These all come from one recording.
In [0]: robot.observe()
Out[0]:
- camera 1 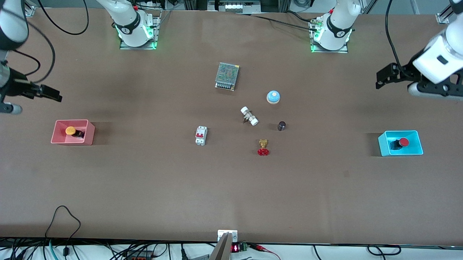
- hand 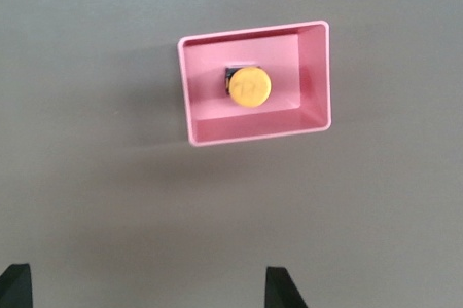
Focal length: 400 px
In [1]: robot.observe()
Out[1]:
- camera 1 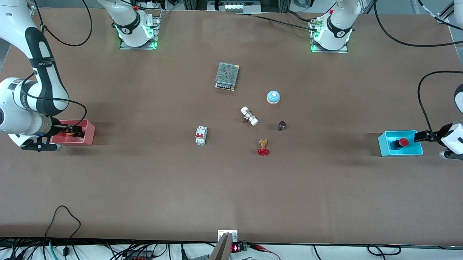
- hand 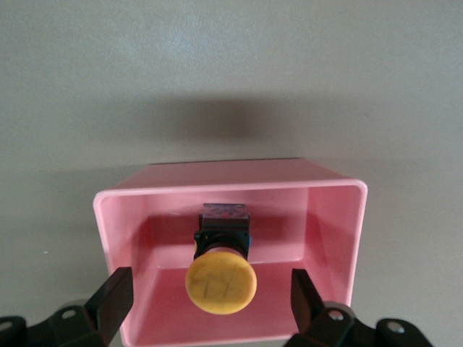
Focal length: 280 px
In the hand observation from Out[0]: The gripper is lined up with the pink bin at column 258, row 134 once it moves 9.6 cm to the right and 2.9 cm up.
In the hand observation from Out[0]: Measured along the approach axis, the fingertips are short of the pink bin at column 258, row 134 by 25.1 cm.
